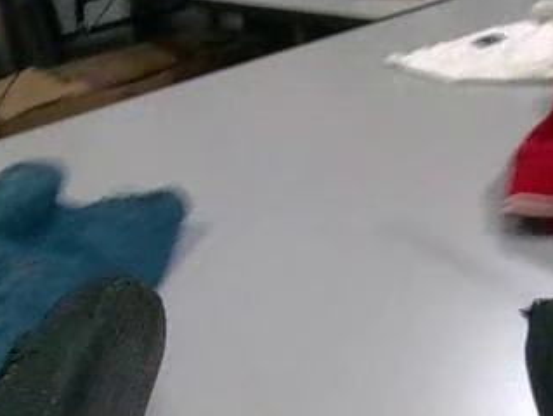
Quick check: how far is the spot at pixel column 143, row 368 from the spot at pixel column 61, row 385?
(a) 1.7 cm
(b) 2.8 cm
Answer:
(b)
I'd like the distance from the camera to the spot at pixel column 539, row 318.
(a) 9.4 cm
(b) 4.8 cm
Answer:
(a)
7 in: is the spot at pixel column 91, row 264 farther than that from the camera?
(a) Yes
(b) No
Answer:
(a)
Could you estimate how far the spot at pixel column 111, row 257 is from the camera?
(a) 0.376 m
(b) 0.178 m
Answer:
(a)
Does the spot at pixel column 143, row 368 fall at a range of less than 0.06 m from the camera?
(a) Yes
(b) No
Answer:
(b)
